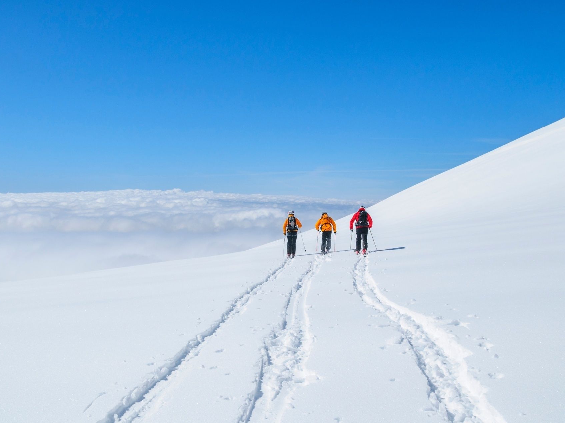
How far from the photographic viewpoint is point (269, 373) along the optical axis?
423cm

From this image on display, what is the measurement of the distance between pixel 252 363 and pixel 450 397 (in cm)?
225

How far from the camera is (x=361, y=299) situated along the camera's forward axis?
24.0 feet

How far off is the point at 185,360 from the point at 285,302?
301 cm

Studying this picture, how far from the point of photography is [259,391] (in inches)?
151

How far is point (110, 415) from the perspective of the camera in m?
3.53

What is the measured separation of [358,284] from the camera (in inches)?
344

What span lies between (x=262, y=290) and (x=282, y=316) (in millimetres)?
2332

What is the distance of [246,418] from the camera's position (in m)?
3.34

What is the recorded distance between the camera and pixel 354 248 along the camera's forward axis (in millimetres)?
17409

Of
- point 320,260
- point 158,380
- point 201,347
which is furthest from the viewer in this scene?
point 320,260

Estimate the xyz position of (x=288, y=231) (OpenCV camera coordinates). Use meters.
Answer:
(0.28, 0.92, 15.92)

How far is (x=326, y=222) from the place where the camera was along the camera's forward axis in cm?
1622

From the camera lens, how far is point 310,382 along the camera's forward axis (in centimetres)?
395

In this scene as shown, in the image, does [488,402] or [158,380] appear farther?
[158,380]

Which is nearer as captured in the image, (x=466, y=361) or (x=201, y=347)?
(x=466, y=361)

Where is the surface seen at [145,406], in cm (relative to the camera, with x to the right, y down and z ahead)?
(-140, 201, 363)

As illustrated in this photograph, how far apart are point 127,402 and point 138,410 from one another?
0.23 metres

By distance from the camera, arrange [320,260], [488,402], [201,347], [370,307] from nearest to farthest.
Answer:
[488,402] → [201,347] → [370,307] → [320,260]

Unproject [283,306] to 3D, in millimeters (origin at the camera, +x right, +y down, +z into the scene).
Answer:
(20, 1910, 7100)

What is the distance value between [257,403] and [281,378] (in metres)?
0.53

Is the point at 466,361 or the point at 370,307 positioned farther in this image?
the point at 370,307

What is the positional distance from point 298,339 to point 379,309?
194 cm
